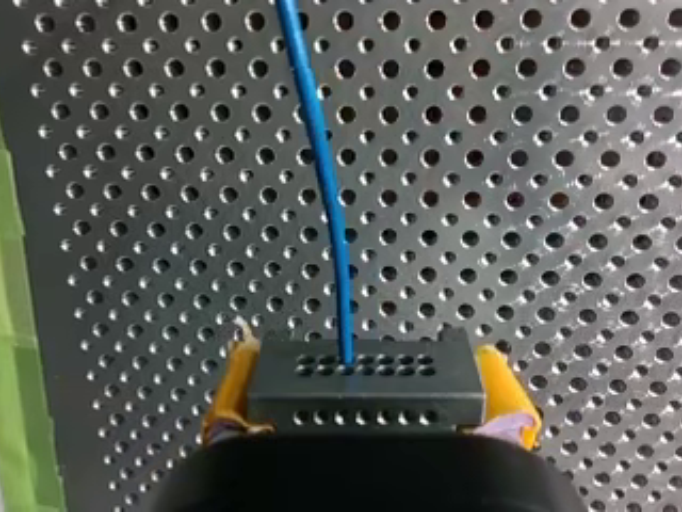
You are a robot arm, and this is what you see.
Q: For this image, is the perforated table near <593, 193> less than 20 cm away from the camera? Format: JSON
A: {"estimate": false}
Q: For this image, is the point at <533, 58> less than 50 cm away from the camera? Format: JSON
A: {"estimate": true}
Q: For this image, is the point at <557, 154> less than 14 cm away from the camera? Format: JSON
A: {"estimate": false}
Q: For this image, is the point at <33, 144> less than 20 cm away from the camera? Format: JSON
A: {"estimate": false}
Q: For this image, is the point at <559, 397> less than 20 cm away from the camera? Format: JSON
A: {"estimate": false}
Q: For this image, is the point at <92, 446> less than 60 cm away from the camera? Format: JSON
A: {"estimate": true}
